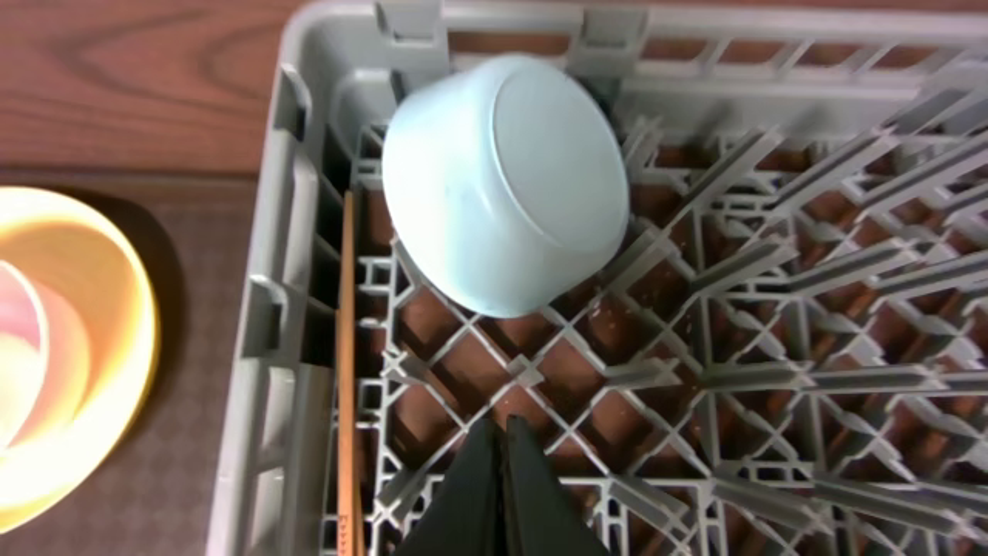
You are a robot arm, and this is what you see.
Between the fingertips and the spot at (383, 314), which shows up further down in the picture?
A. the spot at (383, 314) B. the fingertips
B
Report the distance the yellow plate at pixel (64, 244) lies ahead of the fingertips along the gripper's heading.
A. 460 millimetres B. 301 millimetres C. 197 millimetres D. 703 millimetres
C
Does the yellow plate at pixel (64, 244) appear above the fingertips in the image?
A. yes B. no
A
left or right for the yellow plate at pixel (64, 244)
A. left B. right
A
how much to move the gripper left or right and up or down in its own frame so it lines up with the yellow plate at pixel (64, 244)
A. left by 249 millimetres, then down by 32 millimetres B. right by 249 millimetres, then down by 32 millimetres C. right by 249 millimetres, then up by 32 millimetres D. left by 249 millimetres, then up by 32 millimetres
A
